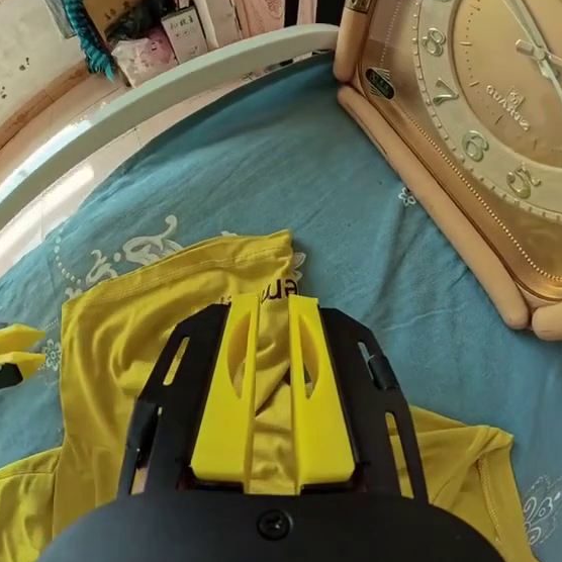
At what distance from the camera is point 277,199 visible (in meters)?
0.308

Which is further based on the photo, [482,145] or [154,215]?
[154,215]

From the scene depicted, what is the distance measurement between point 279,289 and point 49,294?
317mm

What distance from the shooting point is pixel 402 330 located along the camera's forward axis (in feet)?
0.827

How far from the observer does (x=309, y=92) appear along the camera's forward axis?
34.1 cm

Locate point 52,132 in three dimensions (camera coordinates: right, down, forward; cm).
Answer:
(-160.7, -109.3, 146.0)

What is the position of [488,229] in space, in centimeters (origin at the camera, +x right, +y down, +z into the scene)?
(21.0, -5.5, 24.0)

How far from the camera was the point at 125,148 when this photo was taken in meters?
1.213

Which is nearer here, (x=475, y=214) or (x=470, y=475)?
(x=470, y=475)

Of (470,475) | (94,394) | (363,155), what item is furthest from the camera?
(363,155)

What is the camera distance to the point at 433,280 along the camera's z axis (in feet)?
0.864

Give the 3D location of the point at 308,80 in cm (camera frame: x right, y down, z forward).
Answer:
(3.8, -27.3, 33.1)

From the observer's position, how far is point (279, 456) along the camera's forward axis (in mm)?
211

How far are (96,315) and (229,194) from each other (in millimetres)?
203

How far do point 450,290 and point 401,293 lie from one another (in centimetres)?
5.4

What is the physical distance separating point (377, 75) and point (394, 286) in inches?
9.61

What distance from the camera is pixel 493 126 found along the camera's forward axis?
20.0cm

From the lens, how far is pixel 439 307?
254 mm

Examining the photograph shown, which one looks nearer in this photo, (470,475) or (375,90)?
(470,475)

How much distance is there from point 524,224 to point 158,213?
395 mm

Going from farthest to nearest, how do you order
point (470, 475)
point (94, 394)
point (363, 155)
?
point (363, 155) → point (94, 394) → point (470, 475)

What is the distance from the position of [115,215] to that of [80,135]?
11.1 cm

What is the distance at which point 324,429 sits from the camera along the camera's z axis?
0.065 metres
